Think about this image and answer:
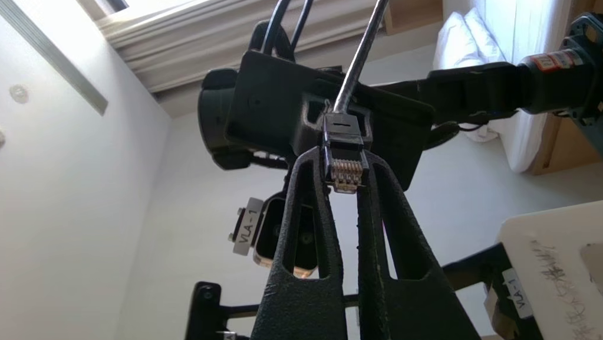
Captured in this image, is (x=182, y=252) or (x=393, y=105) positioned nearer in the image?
(x=393, y=105)

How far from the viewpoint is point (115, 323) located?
2042 mm

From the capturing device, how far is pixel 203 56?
2657 mm

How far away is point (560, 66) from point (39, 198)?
2050 millimetres

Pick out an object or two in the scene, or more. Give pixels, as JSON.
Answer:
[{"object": "ethernet plug", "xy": [345, 159]}]

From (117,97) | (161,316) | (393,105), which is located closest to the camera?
(393,105)

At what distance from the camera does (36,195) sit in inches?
70.02

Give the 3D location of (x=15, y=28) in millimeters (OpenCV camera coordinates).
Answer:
(-1391, -687, 1882)

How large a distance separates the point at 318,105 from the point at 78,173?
7.207 ft

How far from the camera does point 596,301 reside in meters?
0.28

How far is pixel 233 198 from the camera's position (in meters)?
2.33

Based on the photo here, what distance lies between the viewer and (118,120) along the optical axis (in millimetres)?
2448

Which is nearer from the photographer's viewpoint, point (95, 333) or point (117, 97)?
point (95, 333)

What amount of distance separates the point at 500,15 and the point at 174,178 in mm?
2107

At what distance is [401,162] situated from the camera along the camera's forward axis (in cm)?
20.6

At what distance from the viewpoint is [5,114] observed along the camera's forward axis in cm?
173.2

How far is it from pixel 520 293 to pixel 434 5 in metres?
2.55

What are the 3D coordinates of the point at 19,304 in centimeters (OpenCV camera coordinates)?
(-117.9, 56.3, 160.0)
